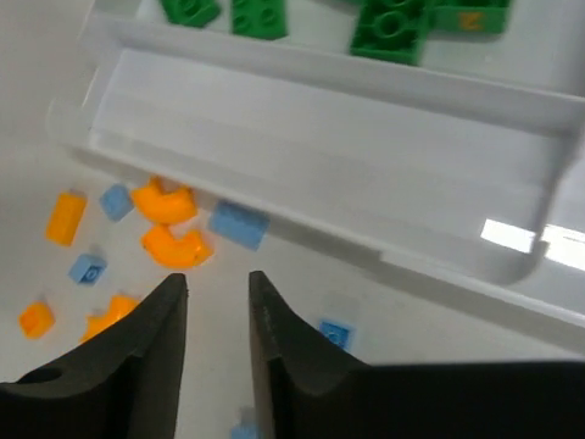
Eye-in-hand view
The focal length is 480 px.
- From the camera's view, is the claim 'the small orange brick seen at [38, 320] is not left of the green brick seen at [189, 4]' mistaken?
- Yes.
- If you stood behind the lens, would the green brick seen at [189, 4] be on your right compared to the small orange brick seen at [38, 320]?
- Yes.
